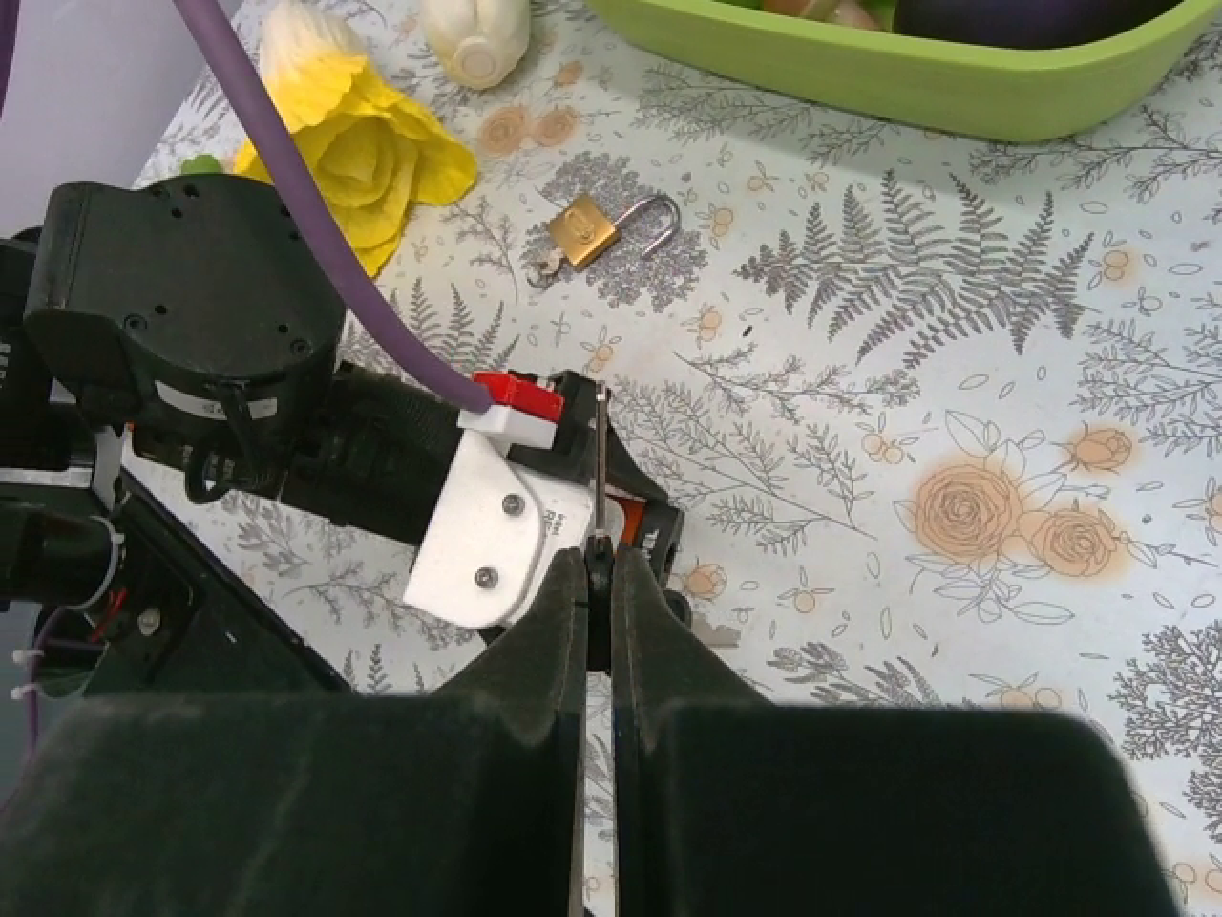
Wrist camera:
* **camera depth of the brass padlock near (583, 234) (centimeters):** 42.2
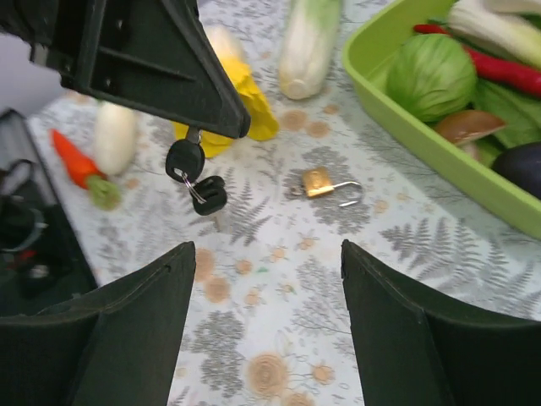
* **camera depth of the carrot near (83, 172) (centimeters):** 45.9
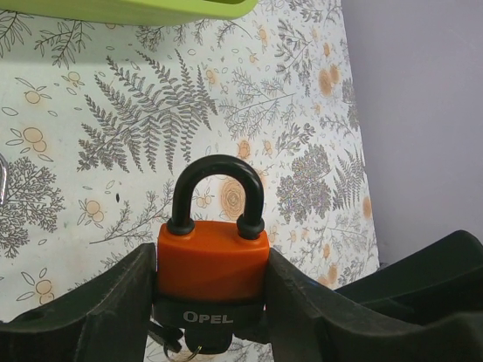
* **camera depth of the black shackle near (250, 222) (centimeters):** 12.2
